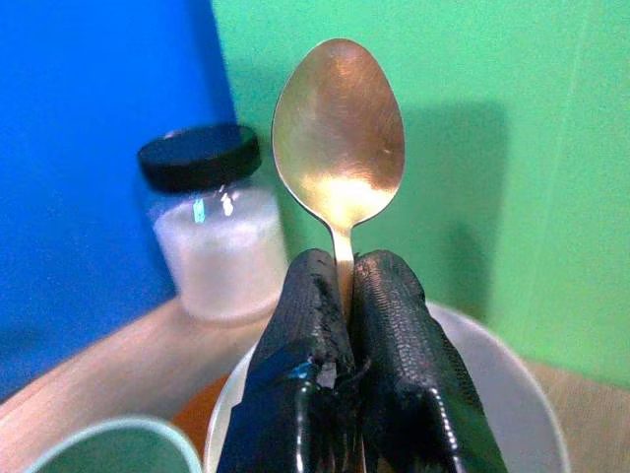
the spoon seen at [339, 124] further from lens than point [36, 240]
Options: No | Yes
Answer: No
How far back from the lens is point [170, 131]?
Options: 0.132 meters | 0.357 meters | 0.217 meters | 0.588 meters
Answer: 0.357 meters
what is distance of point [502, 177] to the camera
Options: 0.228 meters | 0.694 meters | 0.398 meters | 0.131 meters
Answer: 0.228 meters
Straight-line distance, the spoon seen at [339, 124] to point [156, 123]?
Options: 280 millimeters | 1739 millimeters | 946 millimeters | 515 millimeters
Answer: 280 millimeters
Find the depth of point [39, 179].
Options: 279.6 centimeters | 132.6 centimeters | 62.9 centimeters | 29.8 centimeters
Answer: 29.8 centimeters
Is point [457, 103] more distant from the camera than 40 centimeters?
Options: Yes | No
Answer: No
